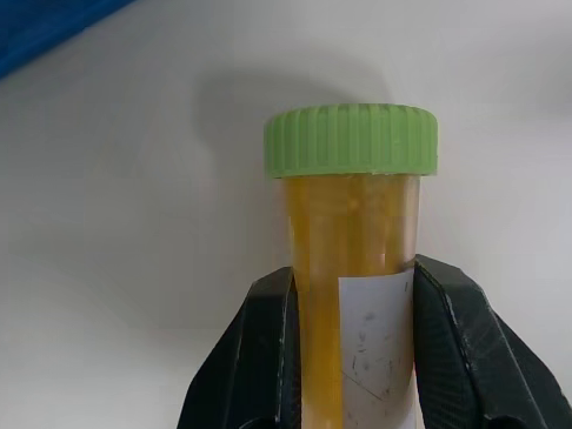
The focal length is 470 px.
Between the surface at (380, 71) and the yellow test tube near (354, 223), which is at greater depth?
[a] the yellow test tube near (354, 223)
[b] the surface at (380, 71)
b
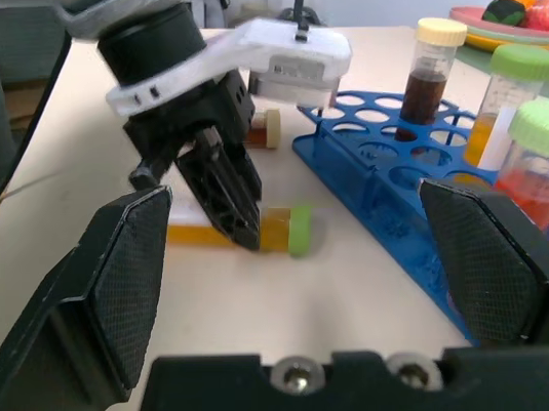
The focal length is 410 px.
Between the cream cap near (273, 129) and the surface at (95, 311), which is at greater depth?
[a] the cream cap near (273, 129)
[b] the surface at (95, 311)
a
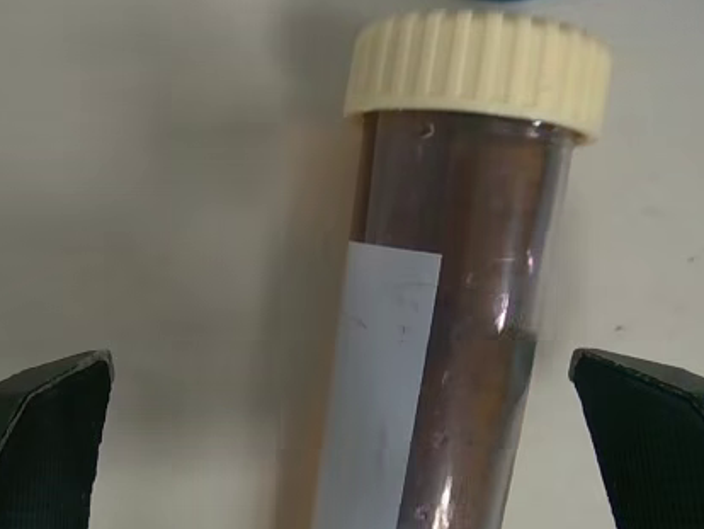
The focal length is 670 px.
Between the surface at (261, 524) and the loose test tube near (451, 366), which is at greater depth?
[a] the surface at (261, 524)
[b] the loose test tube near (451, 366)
a
